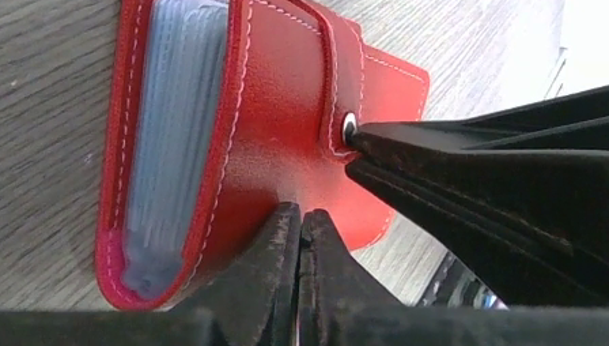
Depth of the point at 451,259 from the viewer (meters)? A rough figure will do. 0.40 m
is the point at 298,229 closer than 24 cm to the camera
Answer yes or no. yes
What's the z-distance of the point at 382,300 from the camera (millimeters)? 87 mm
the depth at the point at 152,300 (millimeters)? 131 mm
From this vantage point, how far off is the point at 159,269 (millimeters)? 131 mm
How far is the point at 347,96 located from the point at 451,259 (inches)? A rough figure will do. 11 in
